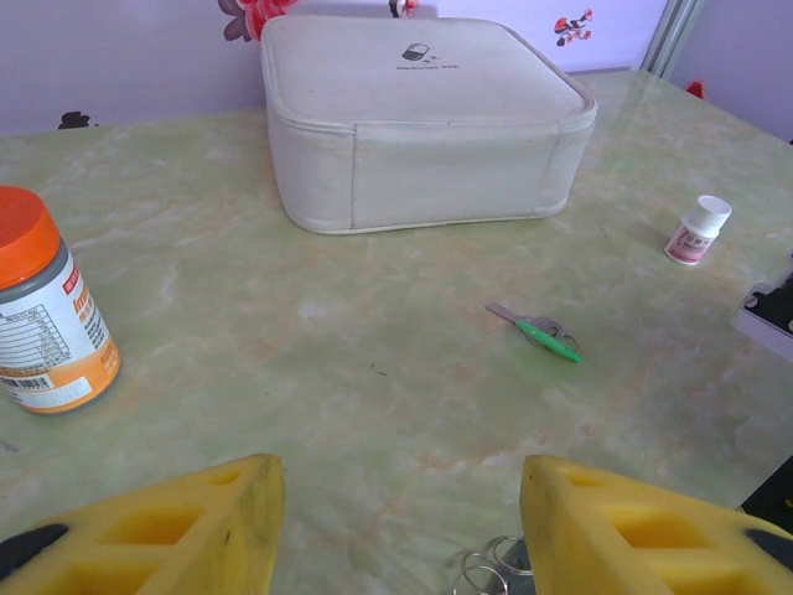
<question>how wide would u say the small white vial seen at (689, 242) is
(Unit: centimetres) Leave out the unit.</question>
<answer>2.8</answer>
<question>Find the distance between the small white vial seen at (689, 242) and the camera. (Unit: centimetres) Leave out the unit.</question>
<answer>38.3</answer>
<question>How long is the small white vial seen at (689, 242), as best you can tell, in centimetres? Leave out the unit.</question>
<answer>5.5</answer>
